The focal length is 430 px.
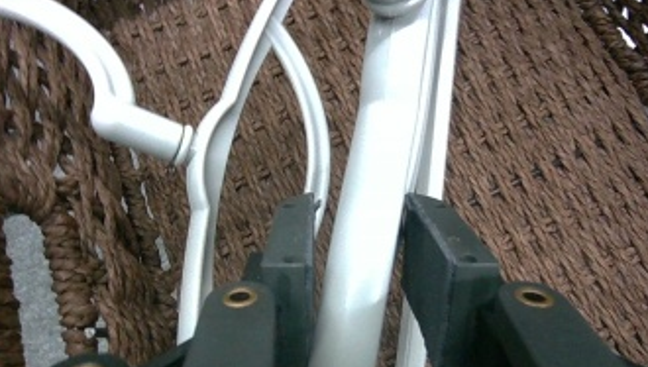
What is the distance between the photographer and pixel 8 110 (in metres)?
0.136

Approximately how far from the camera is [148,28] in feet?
0.757

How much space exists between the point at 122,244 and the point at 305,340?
115mm

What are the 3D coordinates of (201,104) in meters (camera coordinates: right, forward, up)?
(-0.061, 0.215, 0.039)

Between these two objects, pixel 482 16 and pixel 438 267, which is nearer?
pixel 438 267

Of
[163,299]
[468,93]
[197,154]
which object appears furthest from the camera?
[468,93]

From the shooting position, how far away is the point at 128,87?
13.0 cm

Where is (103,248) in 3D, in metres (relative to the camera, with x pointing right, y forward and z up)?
(-0.078, 0.149, -0.023)

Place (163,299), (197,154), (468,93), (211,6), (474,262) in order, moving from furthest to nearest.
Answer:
1. (211,6)
2. (468,93)
3. (163,299)
4. (197,154)
5. (474,262)

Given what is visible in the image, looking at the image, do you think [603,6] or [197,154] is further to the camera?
[603,6]

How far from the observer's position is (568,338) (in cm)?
5.9

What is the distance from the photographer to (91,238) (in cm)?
14.6

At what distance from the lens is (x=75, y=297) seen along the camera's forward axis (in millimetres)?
131

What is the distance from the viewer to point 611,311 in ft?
0.576

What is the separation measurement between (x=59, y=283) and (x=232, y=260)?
0.072 m

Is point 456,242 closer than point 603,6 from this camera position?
Yes

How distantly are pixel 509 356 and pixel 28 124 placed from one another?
0.156 meters

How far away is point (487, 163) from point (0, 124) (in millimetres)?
189

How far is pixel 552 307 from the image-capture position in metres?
0.067

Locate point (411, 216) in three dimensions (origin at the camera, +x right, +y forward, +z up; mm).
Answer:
(20, 97, -8)

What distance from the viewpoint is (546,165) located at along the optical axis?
0.197 metres

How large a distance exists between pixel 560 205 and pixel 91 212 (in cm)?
19.4

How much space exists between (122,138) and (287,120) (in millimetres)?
96
